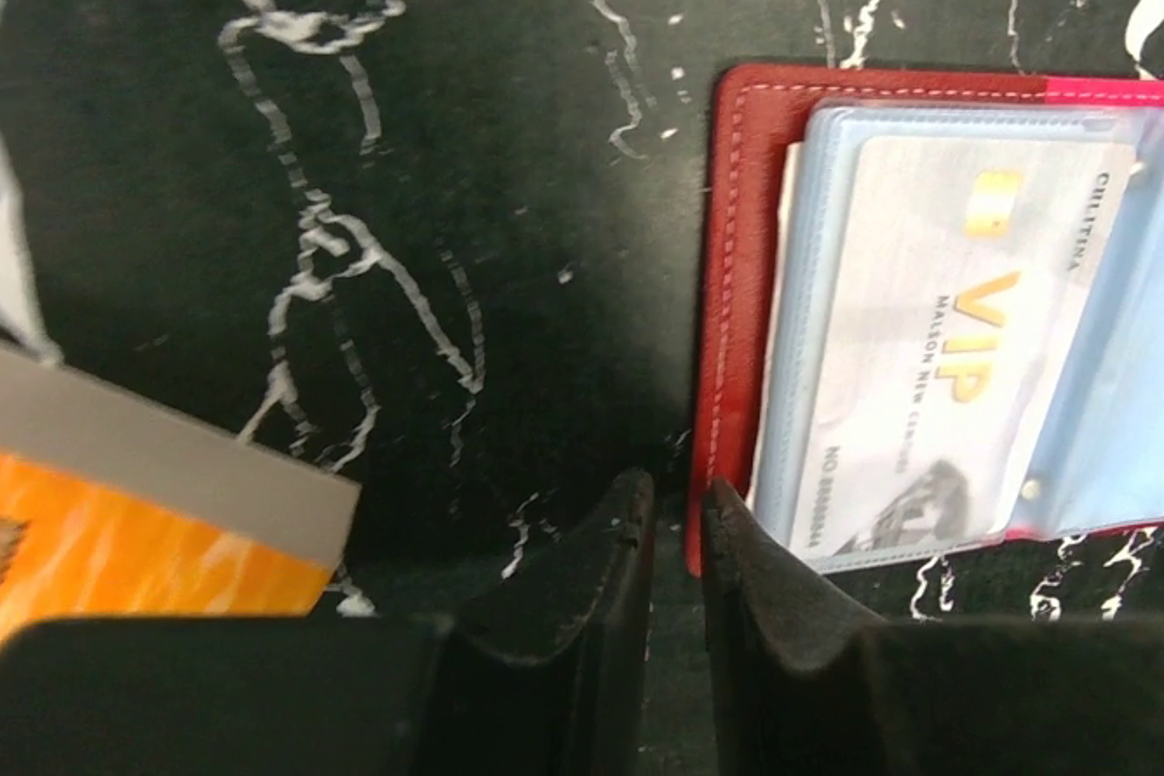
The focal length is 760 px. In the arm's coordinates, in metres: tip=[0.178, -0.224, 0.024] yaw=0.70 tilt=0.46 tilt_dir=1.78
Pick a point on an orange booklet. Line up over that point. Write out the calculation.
Orange booklet: pixel (131, 515)
Where the gripper would land: (667, 471)
Error right in the image ~ -0.085 m
Error up in the image ~ 0.018 m (as if seen from straight overhead; perspective puts the point's pixel below the landing spot)
Image right, in the arm's axes = (cos(yaw), sin(yaw)) = (cos(0.70), sin(0.70)) = (0.765, 0.644)
Image up, in the arm's axes = (-sin(yaw), cos(yaw)) = (-0.644, 0.765)
Move = error right * image right + error up * image up = -0.085 * (0.765, 0.644) + 0.018 * (-0.644, 0.765) = (-0.077, -0.041) m
New position = tip + move = (0.178, -0.224) + (-0.077, -0.041) = (0.101, -0.265) m
Distance to move = sqrt((-0.077)**2 + (-0.041)**2) = 0.087 m
Lined up to begin with (within 0.02 m)? 0.087 >= 0.02, so no
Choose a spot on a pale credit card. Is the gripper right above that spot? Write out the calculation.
Pale credit card: pixel (978, 213)
Where the gripper would land: (667, 471)
Error right in the image ~ 0.053 m
Error up in the image ~ 0.053 m
Image right, in the arm's axes = (cos(yaw), sin(yaw)) = (cos(0.70), sin(0.70)) = (0.765, 0.644)
Image up, in the arm's axes = (-sin(yaw), cos(yaw)) = (-0.644, 0.765)
Move = error right * image right + error up * image up = 0.053 * (0.765, 0.644) + 0.053 * (-0.644, 0.765) = (0.006, 0.075) m
New position = tip + move = (0.178, -0.224) + (0.006, 0.075) = (0.184, -0.149) m
Distance to move = sqrt(0.006**2 + 0.075**2) = 0.075 m
Lined up (within 0.02 m)? 0.075 >= 0.02, so no
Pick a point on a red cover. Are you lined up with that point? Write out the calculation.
Red cover: pixel (767, 100)
Where the gripper would land: (667, 471)
Error right in the image ~ 0.016 m
Error up in the image ~ 0.072 m
Image right, in the arm's axes = (cos(yaw), sin(yaw)) = (cos(0.70), sin(0.70)) = (0.765, 0.644)
Image up, in the arm's axes = (-sin(yaw), cos(yaw)) = (-0.644, 0.765)
Move = error right * image right + error up * image up = 0.016 * (0.765, 0.644) + 0.072 * (-0.644, 0.765) = (-0.034, 0.065) m
New position = tip + move = (0.178, -0.224) + (-0.034, 0.065) = (0.144, -0.159) m
Distance to move = sqrt((-0.034)**2 + 0.065**2) = 0.073 m
Lined up (within 0.02 m)? 0.073 >= 0.02, so no
